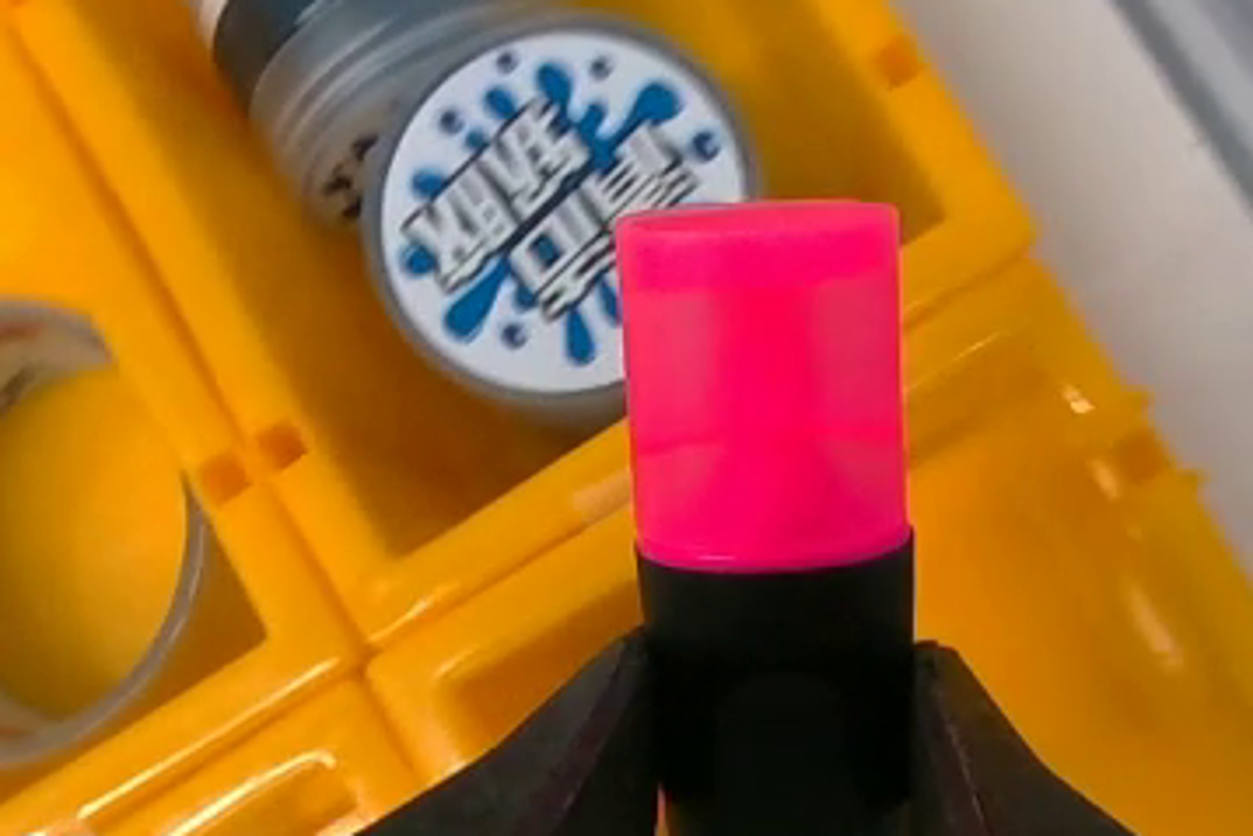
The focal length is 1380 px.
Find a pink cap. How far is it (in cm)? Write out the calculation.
Pixel: (761, 302)
Endpoints: (756, 204), (769, 567)
Span in the image = √((769 - 756)² + (567 - 204)²) = 363 px
Physical span ≈ 3.3 cm
Distance from the camera = focal length · physical span / span in the image = 1380 · 3.3 / 363 = 12.5 cm
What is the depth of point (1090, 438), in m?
0.205
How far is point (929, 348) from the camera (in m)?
0.207
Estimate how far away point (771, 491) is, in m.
0.125
